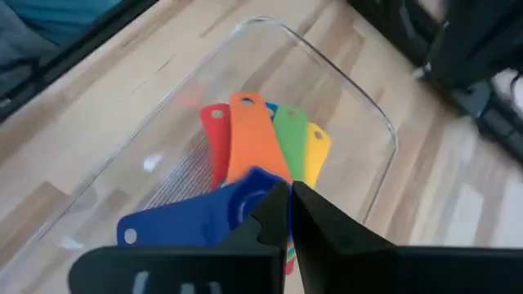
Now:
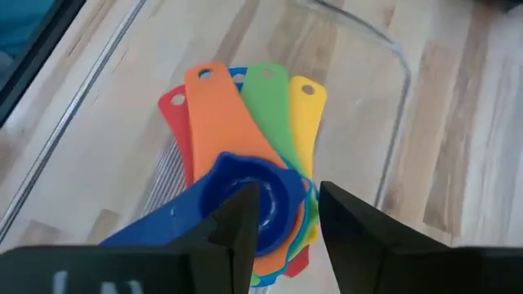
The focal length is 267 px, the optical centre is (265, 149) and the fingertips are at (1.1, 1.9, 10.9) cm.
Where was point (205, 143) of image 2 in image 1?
[240, 156]
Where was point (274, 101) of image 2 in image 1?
[295, 138]
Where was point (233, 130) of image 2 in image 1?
[264, 151]
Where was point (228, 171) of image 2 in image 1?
[255, 182]
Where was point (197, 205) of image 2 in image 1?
[226, 205]
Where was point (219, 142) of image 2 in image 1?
[251, 158]
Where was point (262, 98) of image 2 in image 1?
[287, 133]
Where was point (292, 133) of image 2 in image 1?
[304, 166]
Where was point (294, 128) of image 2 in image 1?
[306, 162]
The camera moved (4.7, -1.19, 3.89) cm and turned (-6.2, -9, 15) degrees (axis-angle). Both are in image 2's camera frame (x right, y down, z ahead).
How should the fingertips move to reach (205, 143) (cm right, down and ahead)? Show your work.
Match in image 1: (240, 156)
Lens distortion: small
With the camera's turn undone = (240, 156) rotated by (6.2, 9, -15) degrees = (280, 128)
Parallax in x = 280 - 205 = 75 px
Pixels from centre = 280 - 265 = 15 px
Depth = (focal length * move right - pixels from centre * move ahead) / parallax = (267 * 4.7 - 15 * 3.89) / 75 = (1254.9 - 58.35) / 75 = 1196.55 / 75 = 16.0 cm
Right of the camera = (x - centre x) * depth / focal length = (205 - 265) * 16.0 / 267 = -3.6 cm
Down from the camera = (y - centre y) * depth / focal length = (143 - 149) * 16.0 / 267 = -0.4 cm
From the fingertips = (right, down, depth) - fingertips = (-3.6, -0.4, 16.0) - (1.1, 1.9, 10.9) = (-4.7, -2.3, 5.1) cm
Would closing now pinch that exact spot? no
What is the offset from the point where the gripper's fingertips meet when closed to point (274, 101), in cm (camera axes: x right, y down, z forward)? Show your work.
Match in image 1: (295, 138)
Lens distortion: small
With the camera's turn undone = (295, 138) rotated by (6.2, 9, -15) degrees = (331, 95)
Parallax in x = 331 - 274 = 57 px
Pixels from centre = 331 - 265 = 66 px
Depth = (focal length * move right - pixels from centre * move ahead) / parallax = (267 * 4.7 - 66 * 3.89) / 57 = (1254.9 - 256.74) / 57 = 998.16 / 57 = 17.5 cm
Right of the camera = (x - centre x) * depth / focal length = (274 - 265) * 17.5 / 267 = 0.6 cm
Down from the camera = (y - centre y) * depth / focal length = (101 - 149) * 17.5 / 267 = -3.1 cm
From the fingertips = (right, down, depth) - fingertips = (0.6, -3.1, 17.5) - (1.1, 1.9, 10.9) = (-0.5, -5.0, 6.6) cm
Would closing now pinch that exact spot? no
